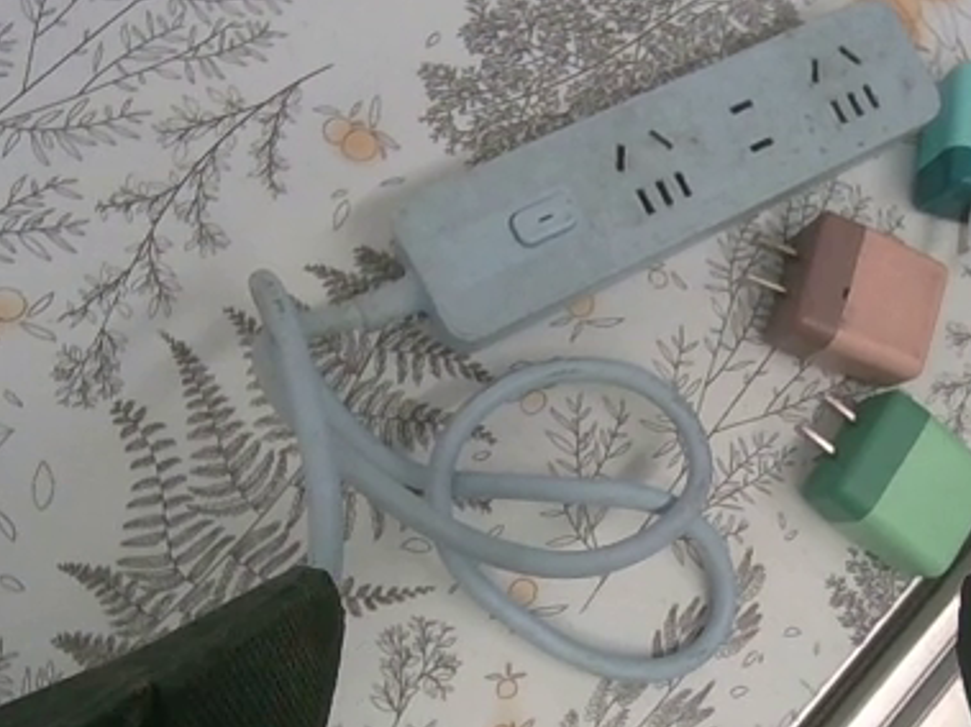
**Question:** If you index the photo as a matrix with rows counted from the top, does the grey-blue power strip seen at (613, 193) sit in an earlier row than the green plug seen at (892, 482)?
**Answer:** Yes

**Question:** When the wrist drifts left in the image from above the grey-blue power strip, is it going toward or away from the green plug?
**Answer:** Away from

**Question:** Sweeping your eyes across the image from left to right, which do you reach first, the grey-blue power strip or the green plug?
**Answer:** The grey-blue power strip

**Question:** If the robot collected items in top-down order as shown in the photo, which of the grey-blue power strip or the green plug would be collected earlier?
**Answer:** The grey-blue power strip

